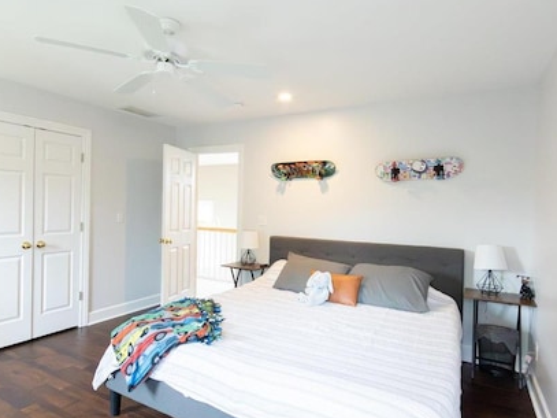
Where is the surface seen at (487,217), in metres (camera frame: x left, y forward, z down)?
(-1.95, 3.20, 0.07)

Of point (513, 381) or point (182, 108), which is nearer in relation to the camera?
point (513, 381)

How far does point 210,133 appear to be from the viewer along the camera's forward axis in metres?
4.80

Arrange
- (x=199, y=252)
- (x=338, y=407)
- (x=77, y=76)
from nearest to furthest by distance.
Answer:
1. (x=338, y=407)
2. (x=77, y=76)
3. (x=199, y=252)

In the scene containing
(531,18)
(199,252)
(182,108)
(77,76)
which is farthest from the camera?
(199,252)

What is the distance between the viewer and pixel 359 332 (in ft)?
7.57

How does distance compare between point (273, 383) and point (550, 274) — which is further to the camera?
point (550, 274)

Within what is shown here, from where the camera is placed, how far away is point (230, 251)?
6.26m

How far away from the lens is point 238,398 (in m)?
1.76

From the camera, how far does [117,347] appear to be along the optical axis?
2.22 metres

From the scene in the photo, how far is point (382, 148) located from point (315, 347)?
2.33 metres

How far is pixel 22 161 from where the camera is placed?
3.48 meters

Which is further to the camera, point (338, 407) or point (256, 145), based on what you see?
point (256, 145)

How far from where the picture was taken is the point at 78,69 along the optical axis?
299 cm

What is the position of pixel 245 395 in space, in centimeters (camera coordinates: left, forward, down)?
(16, 174, 92)

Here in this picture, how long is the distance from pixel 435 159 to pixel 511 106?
0.77 meters

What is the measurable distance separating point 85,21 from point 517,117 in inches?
136

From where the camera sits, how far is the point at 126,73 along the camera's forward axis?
3.03m

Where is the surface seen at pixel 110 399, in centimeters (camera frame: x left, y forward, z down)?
(115, 246, 131)

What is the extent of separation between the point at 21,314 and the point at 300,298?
2.76m

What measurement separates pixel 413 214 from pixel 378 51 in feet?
5.53

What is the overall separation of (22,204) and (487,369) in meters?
4.55

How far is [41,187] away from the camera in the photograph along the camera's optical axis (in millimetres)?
3631
